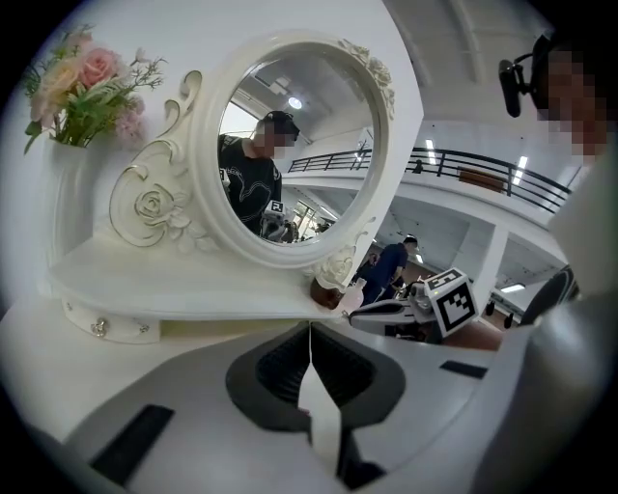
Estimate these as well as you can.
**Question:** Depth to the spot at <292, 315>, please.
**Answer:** Close to 28.5 centimetres.

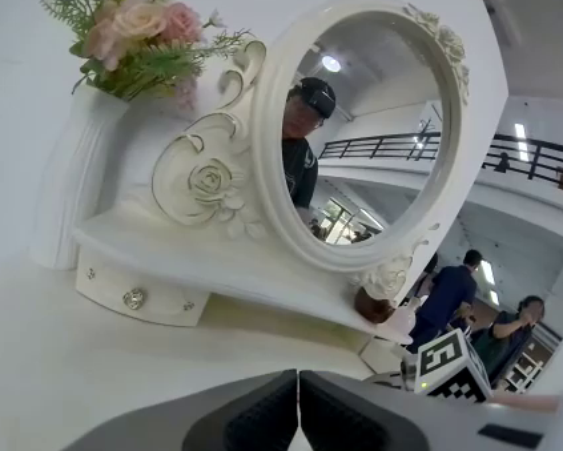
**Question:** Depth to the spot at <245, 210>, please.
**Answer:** Close to 34.9 centimetres.

